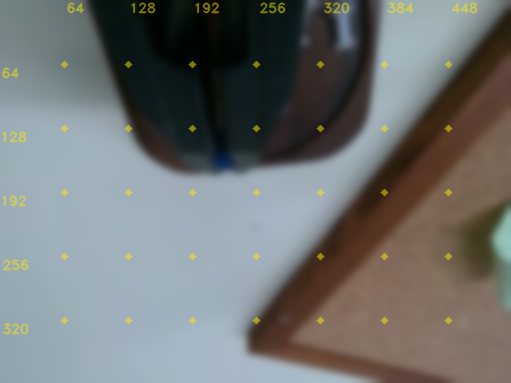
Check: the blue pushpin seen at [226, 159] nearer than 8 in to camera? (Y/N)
Y

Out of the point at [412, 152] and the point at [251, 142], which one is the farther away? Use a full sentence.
Between the point at [251, 142] and the point at [412, 152], the one that lies farther from the camera is the point at [412, 152].

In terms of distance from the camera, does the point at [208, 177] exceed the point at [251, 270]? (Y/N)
N

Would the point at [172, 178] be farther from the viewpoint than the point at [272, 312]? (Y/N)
N

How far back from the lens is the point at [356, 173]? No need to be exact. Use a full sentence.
From the lens, the point at [356, 173] is about 6 in away.

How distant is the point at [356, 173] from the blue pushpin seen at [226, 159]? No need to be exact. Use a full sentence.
The blue pushpin seen at [226, 159] and the point at [356, 173] sit about 3 in from each other.

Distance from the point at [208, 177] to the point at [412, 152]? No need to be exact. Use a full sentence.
The point at [412, 152] and the point at [208, 177] are 3 in apart.

